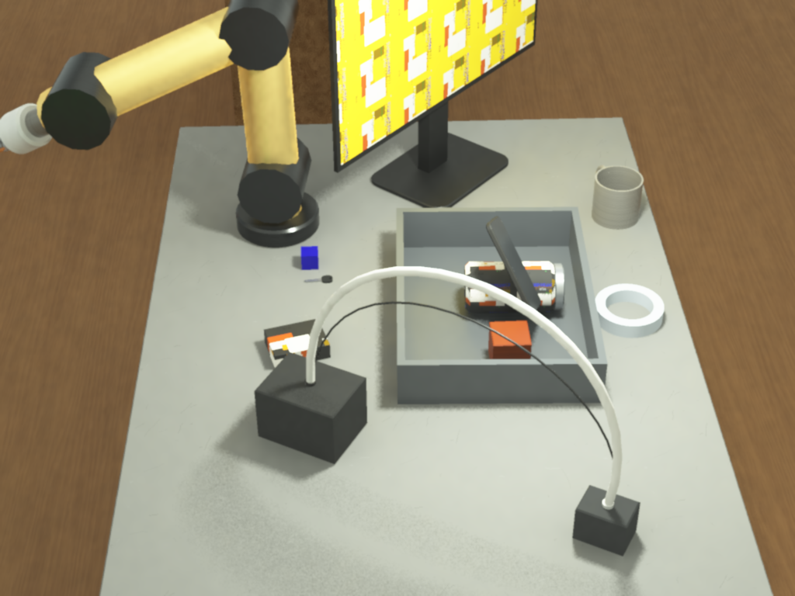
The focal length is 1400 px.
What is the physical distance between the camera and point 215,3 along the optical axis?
14.997 feet

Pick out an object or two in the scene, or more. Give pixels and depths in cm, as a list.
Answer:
- monitor (417, 81): 235.7 cm
- block (310, 258): 229.3 cm

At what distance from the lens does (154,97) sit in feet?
7.110

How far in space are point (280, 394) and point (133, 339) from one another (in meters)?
1.350

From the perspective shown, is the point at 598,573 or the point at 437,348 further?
the point at 437,348

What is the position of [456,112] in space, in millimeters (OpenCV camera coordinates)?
(168, -531, 4009)

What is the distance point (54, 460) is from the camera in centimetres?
289.4

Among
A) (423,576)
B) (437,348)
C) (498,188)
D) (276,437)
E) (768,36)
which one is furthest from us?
(768,36)

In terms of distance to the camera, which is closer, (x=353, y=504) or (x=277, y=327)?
(x=353, y=504)

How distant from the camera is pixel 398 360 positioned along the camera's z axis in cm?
200.8

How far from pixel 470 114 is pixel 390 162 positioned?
149.2 centimetres

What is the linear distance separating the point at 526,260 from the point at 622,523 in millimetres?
646

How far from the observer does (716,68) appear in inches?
165.56

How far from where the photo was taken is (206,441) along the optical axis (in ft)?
6.513

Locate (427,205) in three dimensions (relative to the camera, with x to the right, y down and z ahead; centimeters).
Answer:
(5.2, -16.1, 244.1)

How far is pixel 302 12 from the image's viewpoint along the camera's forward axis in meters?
3.467

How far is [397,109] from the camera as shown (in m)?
2.342

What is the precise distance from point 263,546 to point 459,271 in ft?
2.157
